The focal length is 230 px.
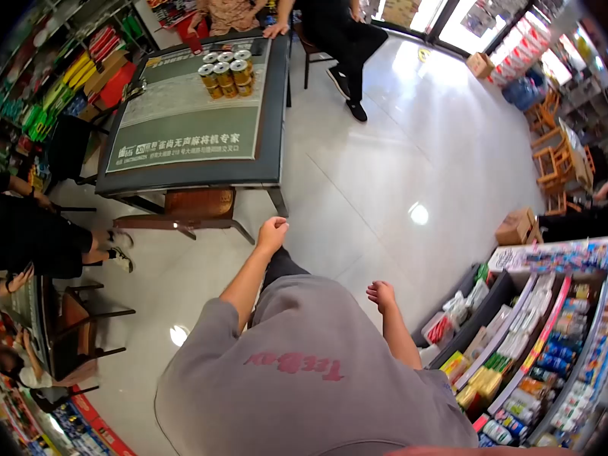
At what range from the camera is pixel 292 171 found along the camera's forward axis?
157.0cm

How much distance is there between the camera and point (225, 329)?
0.31m

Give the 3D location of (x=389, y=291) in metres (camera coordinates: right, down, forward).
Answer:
(0.270, 0.199, 0.679)

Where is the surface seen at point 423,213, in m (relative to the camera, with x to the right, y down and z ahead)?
(0.892, -0.114, 1.575)

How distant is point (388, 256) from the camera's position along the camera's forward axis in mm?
1504

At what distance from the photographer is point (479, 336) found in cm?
102.7

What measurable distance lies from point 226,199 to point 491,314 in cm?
174.7

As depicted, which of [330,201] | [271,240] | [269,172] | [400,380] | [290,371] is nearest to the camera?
[290,371]

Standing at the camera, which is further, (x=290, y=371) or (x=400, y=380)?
(x=400, y=380)

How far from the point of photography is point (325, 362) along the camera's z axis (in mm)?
229

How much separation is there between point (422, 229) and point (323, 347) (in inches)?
60.68

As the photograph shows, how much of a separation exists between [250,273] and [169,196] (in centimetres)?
83.3

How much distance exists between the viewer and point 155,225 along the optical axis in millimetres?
664

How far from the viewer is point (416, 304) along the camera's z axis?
4.722ft

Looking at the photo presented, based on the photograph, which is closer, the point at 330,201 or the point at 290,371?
the point at 290,371

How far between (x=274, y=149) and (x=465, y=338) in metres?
1.45

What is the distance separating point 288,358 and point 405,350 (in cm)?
38.6

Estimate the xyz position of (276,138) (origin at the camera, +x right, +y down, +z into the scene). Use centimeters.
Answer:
(-10.4, -33.8, 82.9)

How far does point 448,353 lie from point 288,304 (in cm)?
126.9

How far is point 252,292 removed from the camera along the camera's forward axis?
0.50 metres

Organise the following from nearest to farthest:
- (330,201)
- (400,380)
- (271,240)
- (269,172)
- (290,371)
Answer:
1. (290,371)
2. (400,380)
3. (271,240)
4. (269,172)
5. (330,201)

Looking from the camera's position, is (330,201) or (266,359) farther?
(330,201)

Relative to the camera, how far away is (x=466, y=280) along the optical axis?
141.8cm
